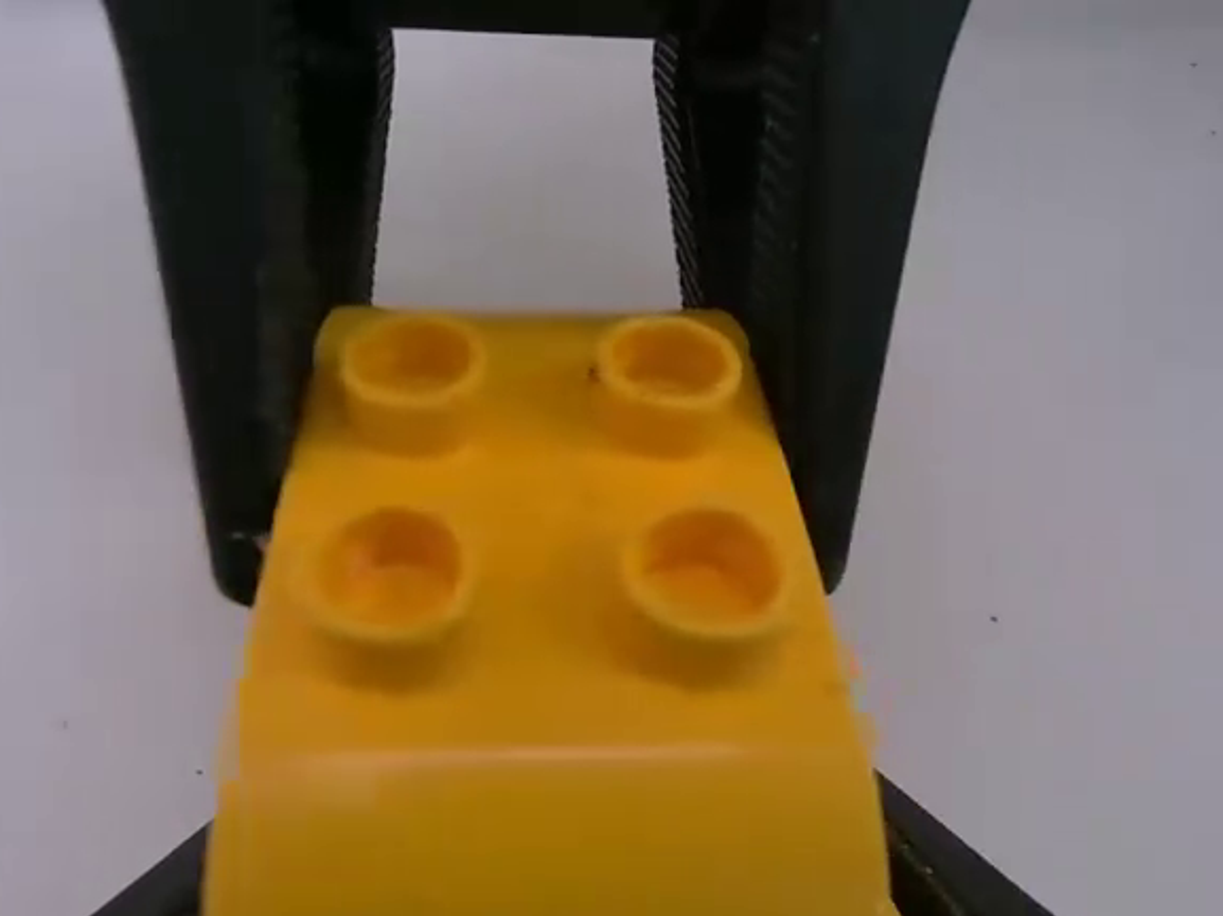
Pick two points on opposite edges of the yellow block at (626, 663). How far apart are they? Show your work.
Actual size ≈ 3.4 cm
Edge pixels: (246, 663), (840, 663)
Apparent size = 840 - 246 = 594 px
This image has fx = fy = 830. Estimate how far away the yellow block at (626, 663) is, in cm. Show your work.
Depth = focal length × actual size / apparent size = 830 × 3.4 / 594 = 4.8 cm
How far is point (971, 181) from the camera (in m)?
0.20
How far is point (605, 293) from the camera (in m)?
0.18
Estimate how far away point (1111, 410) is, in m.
0.15
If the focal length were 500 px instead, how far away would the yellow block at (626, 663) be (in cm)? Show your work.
Depth = focal length × actual size / apparent size = 500 × 3.4 / 594 = 2.9 cm
